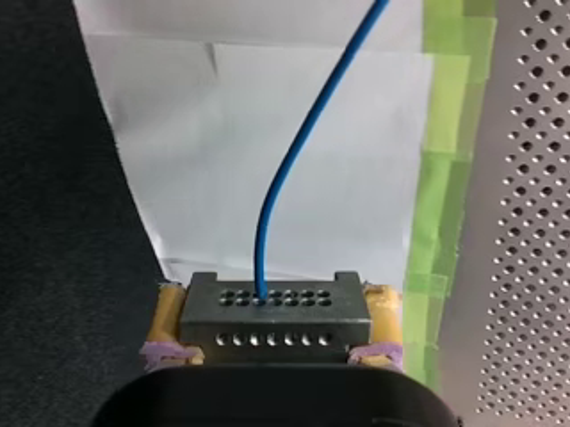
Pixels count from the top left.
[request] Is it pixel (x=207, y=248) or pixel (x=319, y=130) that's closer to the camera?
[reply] pixel (x=319, y=130)
